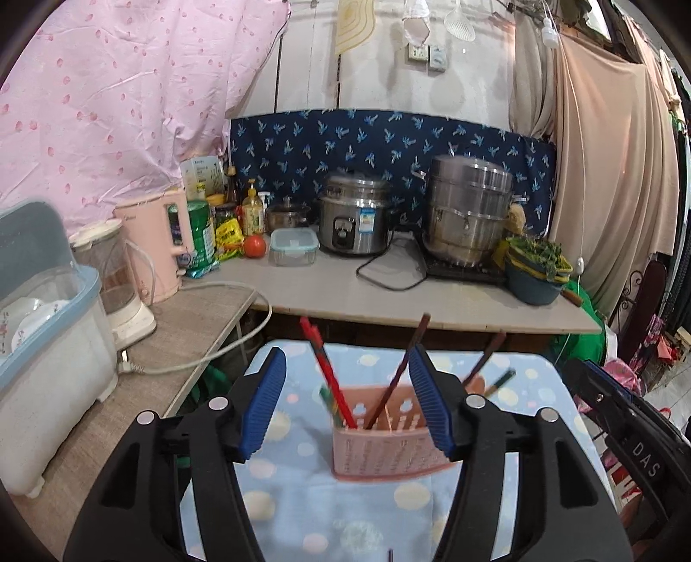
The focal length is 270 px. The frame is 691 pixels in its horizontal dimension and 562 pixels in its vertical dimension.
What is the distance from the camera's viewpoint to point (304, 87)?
0.946 meters

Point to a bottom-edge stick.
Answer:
(390, 555)

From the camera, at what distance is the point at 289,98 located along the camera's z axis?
975mm

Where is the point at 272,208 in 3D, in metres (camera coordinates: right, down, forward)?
(-0.294, -0.289, 1.007)

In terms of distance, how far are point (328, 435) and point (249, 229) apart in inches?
31.24

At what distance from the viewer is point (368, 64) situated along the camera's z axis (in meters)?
0.875

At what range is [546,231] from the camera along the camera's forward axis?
0.888 m

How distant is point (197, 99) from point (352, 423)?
1052 mm

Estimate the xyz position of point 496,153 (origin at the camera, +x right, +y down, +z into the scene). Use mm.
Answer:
(634, -534, 896)

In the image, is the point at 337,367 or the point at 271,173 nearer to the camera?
the point at 337,367

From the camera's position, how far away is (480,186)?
0.638 m

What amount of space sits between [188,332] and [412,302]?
1.709ft

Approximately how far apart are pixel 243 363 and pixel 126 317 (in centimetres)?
36.7

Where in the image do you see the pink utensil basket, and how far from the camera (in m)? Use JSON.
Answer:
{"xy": [387, 436], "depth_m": 0.223}

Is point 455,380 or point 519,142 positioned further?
point 519,142

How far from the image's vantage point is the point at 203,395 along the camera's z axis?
579 millimetres

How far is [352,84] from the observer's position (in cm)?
93.0

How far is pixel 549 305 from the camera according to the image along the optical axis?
680 mm

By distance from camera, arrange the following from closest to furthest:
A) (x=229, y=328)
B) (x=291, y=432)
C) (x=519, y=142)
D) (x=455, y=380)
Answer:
(x=455, y=380) < (x=291, y=432) < (x=229, y=328) < (x=519, y=142)
